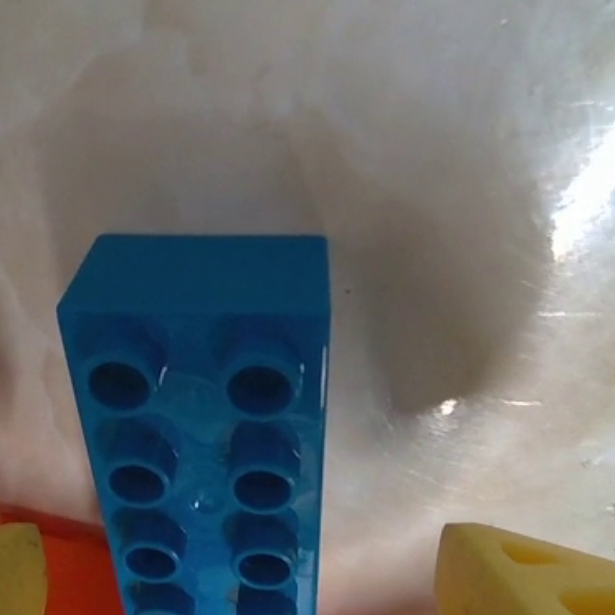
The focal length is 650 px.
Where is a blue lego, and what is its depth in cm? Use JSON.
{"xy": [204, 427], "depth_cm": 8.1}
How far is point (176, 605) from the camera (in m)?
0.097
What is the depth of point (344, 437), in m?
0.106
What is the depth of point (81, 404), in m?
0.081
